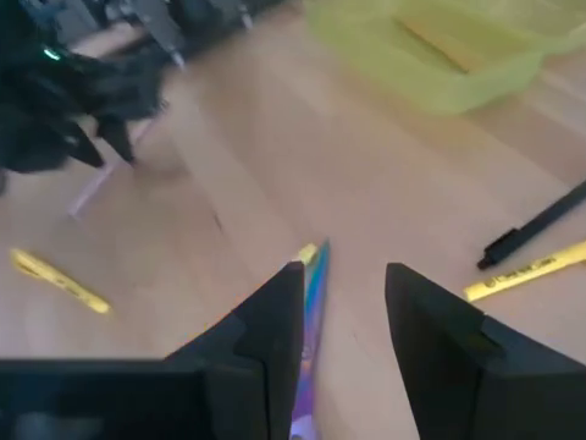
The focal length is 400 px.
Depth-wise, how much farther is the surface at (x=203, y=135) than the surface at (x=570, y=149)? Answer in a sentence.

The depth offset of the surface at (x=203, y=135) relative to the surface at (x=570, y=149) is 12.7 cm.

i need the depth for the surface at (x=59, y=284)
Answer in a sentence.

Looking through the camera, the surface at (x=59, y=284) is about 36.2 cm away.

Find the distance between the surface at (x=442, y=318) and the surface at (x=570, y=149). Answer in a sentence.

In the real scene, the surface at (x=442, y=318) and the surface at (x=570, y=149) are separated by 31.7 cm, point to point.

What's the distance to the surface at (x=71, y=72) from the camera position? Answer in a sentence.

As far as I can tell, the surface at (x=71, y=72) is 34.6 cm from the camera.

